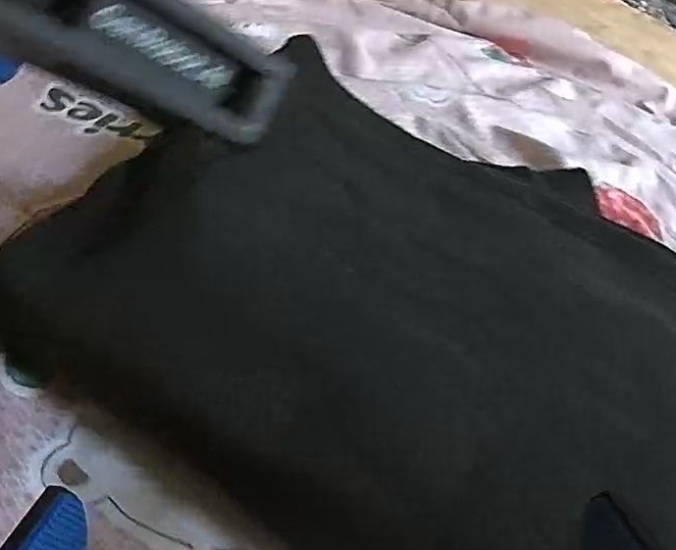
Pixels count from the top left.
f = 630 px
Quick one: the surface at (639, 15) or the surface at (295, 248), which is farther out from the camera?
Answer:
The surface at (639, 15), by depth.
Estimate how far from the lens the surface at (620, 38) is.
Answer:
It's roughly 96.8 cm from the lens.
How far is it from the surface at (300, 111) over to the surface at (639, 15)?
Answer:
Close to 145.0 cm.
